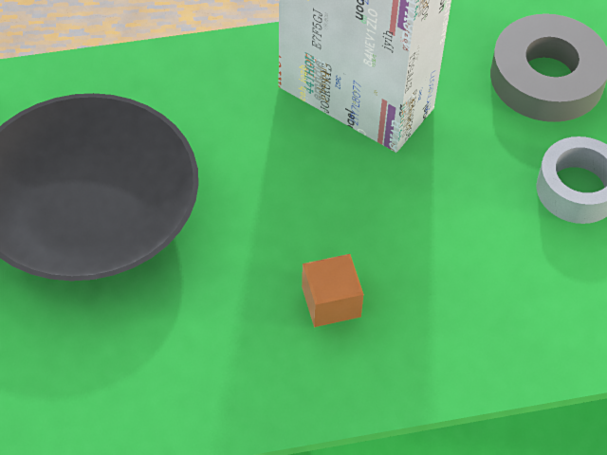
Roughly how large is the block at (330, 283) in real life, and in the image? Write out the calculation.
Actual size ≈ 3.4 cm
Opposite edges: (325, 259), (339, 321)
Size in pixels = √((339 − 325)² + (321 − 259)²) = 64 px
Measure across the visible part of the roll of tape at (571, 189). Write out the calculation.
Actual size ≈ 4.9 cm
Opposite edges: (571, 137), (571, 221)
Size in pixels = 221 − 137 = 84 px
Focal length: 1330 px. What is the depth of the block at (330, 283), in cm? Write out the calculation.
Depth = focal length × actual size / size in pixels = 1330 × 3.4 / 64 = 70.7 cm
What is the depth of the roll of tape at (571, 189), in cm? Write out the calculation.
Depth = focal length × actual size / size in pixels = 1330 × 4.9 / 84 = 77.6 cm
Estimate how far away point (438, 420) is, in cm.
68.0
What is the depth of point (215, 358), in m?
0.698
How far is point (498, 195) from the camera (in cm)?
76.0
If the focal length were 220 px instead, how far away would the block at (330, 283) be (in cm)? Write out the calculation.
Depth = focal length × actual size / size in pixels = 220 × 3.4 / 64 = 11.7 cm
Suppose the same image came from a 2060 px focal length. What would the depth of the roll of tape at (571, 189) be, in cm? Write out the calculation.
Depth = focal length × actual size / size in pixels = 2060 × 4.9 / 84 = 120.2 cm
